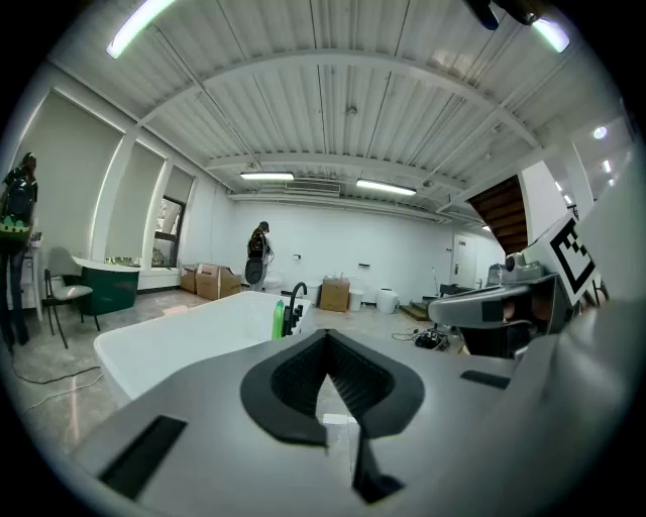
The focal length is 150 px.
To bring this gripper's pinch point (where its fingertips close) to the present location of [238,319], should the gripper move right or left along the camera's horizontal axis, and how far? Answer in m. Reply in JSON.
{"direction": "left", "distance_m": 0.810}

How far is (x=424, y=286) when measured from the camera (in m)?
3.67

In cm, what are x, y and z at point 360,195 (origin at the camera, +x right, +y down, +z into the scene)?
(95.9, -160.5, 370.3)

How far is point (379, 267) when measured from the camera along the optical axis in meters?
3.76

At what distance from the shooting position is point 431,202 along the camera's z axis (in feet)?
10.53

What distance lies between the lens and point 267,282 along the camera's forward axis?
10.760 feet

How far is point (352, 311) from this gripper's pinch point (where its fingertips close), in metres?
3.25

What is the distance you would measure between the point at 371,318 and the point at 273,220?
339.9 cm

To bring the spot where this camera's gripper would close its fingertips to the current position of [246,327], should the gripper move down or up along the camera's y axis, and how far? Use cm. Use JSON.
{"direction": "down", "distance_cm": 65.8}

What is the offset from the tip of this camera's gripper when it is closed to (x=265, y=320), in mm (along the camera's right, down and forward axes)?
(-594, 589, 1328)

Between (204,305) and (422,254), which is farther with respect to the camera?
(422,254)

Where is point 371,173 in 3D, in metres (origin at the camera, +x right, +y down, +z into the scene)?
(0.954, -1.669, 2.711)

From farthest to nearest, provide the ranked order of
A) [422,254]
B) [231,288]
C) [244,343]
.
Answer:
[422,254]
[231,288]
[244,343]

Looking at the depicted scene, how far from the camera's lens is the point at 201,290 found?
2.41 metres

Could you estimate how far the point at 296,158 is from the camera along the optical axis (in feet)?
7.71

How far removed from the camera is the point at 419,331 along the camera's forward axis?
7.226ft

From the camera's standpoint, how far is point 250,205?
4.02 meters

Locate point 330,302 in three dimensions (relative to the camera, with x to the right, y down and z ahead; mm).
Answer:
(142, 903, 3001)

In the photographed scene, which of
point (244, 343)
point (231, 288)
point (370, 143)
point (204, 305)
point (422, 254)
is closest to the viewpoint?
point (204, 305)

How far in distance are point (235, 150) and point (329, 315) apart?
11.869 feet

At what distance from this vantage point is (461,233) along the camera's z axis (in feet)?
12.22

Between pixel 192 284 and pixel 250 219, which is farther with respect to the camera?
pixel 250 219

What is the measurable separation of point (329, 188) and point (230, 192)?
283.4cm

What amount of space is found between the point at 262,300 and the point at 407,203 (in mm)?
3957

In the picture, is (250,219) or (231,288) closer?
(231,288)

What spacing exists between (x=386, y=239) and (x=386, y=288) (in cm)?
125.5

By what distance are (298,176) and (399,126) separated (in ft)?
7.07
